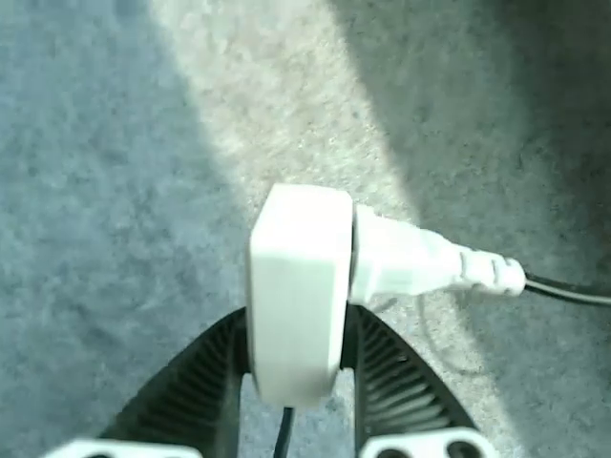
i need the depth for the point at (205,41)
18.3 centimeters
Which one's nearer, the point at (305,119) or the point at (565,156)?
the point at (305,119)
What's the distance from my viewpoint to the point at (352,178)?
21.5 centimeters
i need the depth for the point at (558,386)
28.3 centimeters
